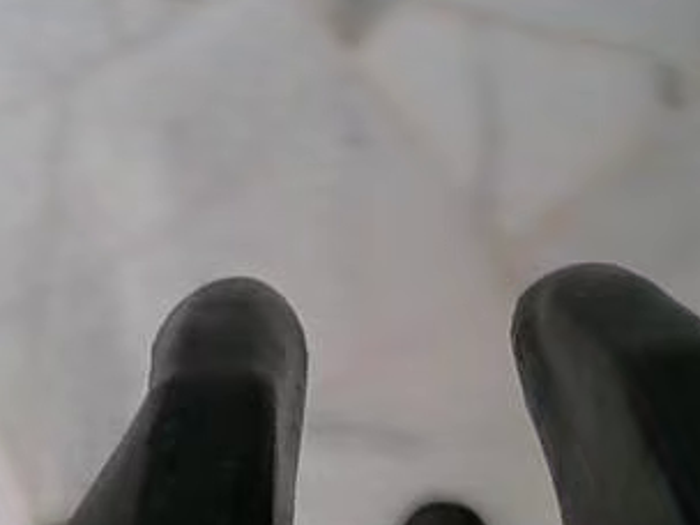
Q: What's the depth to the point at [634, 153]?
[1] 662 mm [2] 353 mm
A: 1
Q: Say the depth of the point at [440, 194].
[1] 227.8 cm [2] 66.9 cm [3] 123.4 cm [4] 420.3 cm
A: 2
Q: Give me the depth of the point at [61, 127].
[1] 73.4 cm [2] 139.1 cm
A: 1
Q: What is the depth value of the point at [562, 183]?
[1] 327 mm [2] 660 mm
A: 2
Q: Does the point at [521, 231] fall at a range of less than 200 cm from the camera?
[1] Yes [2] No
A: 1
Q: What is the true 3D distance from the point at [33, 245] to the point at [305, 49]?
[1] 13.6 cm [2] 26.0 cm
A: 2
